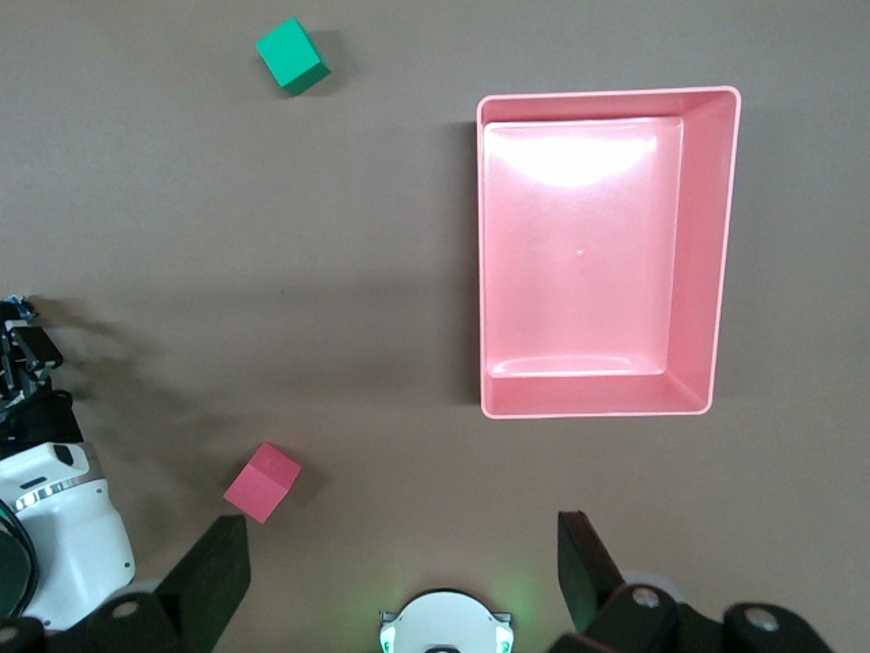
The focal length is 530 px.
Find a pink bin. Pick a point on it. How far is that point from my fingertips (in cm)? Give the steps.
Where the fingertips would meet: at (403, 520), depth ≈ 16.4 cm
Pink bin: at (605, 187), depth ≈ 59.3 cm
Forward = object depth - fingertip depth = 59.3 - 16.4 = 42.9 cm
Right of the fingertips ≈ 20.0 cm
Down from the fingertips ≈ -22.0 cm
Distance = √(forward² + right² + down²) = √(42.9² + 20.0² + (-22.0)²) = 52.2 cm
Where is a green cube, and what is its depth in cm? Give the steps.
Position in the image: (288, 51)
Opposite edges: (272, 72), (313, 44)
Size in pixels = √((313 - 272)² + (72 - 44)²) = 50 px
Actual size ≈ 5.0 cm
Distance = focal length × actual size / size in pixels = 530 × 5.0 / 50 = 53.0 cm
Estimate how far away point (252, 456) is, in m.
0.700
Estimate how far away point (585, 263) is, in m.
0.615
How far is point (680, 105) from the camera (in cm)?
52.9
